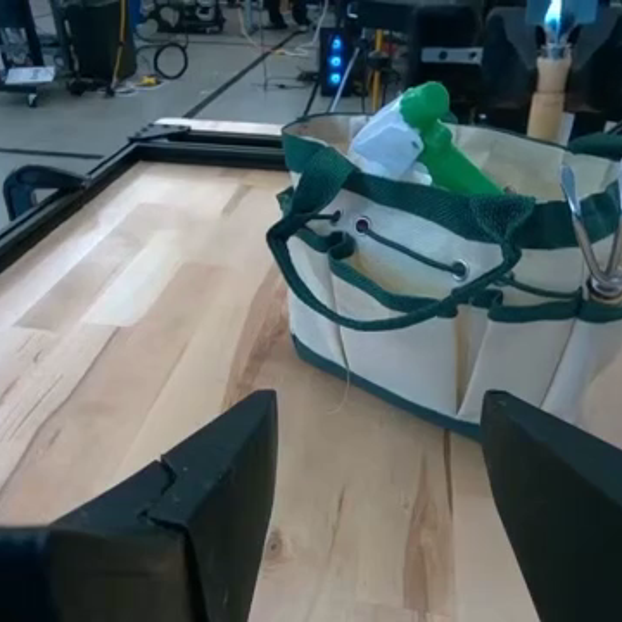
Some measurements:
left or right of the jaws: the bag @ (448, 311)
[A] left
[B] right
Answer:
B
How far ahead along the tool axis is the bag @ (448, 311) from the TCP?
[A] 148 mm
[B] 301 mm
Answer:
A
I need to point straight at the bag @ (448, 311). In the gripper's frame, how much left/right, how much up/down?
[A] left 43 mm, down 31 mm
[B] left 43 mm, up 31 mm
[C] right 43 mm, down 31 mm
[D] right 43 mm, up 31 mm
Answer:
C
